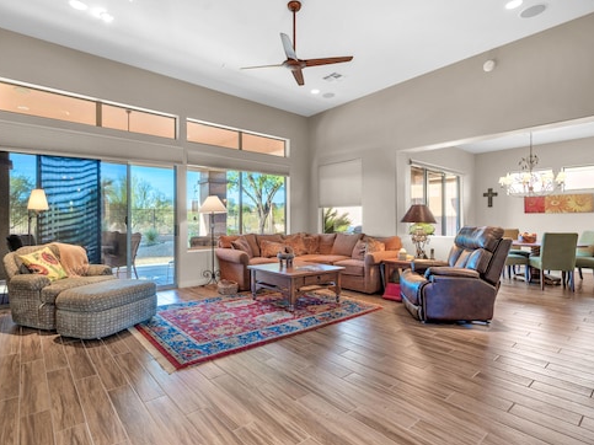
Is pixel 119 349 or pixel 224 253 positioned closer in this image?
pixel 119 349

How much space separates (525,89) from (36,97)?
667 cm

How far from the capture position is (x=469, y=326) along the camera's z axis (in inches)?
141

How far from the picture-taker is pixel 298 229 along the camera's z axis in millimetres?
7364

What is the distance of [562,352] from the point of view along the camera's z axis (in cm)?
289

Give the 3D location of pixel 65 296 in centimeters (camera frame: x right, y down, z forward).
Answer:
(-218, 70, 296)

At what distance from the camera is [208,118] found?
586cm

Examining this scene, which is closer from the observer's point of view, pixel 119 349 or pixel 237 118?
pixel 119 349

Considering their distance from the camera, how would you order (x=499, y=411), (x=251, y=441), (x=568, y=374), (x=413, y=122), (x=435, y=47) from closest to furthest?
(x=251, y=441), (x=499, y=411), (x=568, y=374), (x=435, y=47), (x=413, y=122)

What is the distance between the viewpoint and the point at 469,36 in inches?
173

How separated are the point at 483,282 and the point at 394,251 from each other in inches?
81.8

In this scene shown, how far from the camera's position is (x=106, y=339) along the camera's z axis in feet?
9.92

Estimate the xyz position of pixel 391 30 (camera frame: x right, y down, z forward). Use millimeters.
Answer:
(1206, -2473, 4188)

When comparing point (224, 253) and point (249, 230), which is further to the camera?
point (249, 230)

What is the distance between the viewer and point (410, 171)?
6.31 metres

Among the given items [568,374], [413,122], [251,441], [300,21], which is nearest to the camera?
[251,441]

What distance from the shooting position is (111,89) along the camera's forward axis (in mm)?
4795

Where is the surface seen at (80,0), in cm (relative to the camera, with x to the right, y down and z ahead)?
(-240, -245, 348)

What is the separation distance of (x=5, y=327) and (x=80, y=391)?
2.09 m

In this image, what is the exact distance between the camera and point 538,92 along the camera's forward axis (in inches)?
174

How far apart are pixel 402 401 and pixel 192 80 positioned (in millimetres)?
5587

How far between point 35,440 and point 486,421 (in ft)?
8.01

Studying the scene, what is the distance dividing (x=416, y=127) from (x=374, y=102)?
1078 mm
